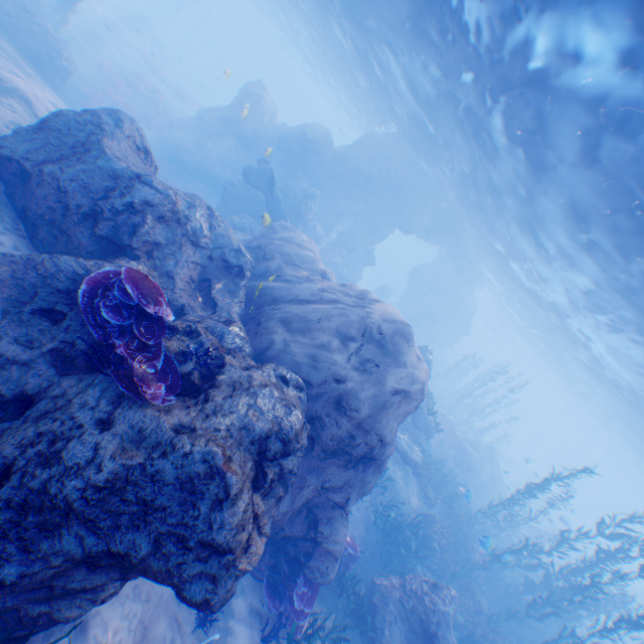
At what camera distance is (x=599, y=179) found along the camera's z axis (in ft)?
33.0

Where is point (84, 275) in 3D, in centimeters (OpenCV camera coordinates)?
(-356, -70, 482)

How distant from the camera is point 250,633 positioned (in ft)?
22.0

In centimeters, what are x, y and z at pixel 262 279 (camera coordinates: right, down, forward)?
(-199, -142, 1070)

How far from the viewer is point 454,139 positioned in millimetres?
17562

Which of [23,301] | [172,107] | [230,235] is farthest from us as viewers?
[172,107]

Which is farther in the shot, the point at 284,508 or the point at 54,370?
the point at 284,508

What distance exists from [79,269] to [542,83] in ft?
41.1

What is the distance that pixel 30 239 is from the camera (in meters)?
6.38

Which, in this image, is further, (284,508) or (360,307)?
(360,307)

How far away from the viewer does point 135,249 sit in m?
6.55

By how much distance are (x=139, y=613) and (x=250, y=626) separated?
289 centimetres

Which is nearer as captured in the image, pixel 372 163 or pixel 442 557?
pixel 442 557

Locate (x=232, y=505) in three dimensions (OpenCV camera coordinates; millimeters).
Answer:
(-1071, 2208, 3871)

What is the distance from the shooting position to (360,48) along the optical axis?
2017 centimetres

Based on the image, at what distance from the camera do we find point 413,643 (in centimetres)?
847

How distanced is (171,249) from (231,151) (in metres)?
20.8

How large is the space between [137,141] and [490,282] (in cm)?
3830

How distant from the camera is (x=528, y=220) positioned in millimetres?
16688

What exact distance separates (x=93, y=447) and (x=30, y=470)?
514mm

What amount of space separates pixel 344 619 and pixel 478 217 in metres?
24.5

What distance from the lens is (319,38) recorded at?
2698 cm

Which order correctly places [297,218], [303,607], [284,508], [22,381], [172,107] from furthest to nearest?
1. [172,107]
2. [297,218]
3. [303,607]
4. [284,508]
5. [22,381]
